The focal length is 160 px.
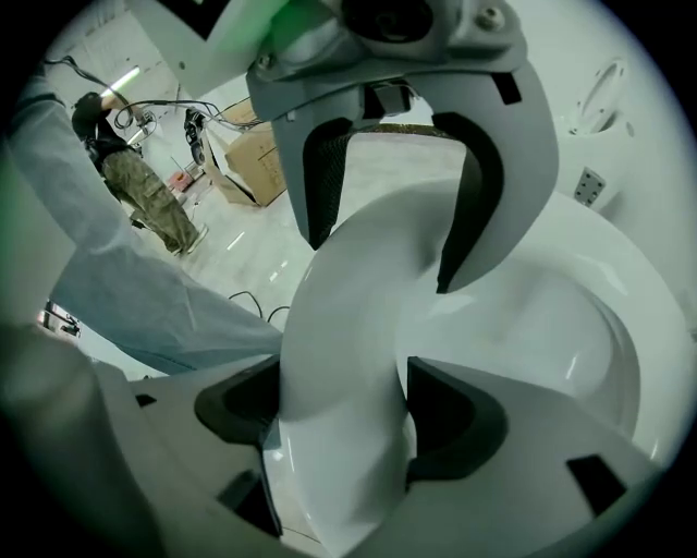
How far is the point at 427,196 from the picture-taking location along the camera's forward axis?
0.112 meters

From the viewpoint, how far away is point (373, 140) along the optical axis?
1307 millimetres

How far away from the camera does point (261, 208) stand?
1133 millimetres

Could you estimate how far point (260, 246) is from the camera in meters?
0.904

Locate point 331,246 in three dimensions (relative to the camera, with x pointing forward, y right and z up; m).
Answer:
(0.114, -0.012, 0.020)

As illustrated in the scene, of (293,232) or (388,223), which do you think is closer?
(388,223)

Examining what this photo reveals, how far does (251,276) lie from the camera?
0.809 metres

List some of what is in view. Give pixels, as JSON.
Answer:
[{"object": "toilet seat", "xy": [361, 282]}]

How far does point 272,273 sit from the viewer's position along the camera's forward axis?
30.49 inches

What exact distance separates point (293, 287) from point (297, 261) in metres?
0.139

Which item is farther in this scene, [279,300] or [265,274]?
[265,274]

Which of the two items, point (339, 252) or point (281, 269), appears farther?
point (281, 269)

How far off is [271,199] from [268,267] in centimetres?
63.8

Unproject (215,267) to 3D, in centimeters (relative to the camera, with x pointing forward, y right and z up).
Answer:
(95.7, -92.2, 5.1)

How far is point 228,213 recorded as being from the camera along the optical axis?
1.325m

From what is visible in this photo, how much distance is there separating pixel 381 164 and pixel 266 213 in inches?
35.31

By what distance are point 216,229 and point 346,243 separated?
5.577 ft

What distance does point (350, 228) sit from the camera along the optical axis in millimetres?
115
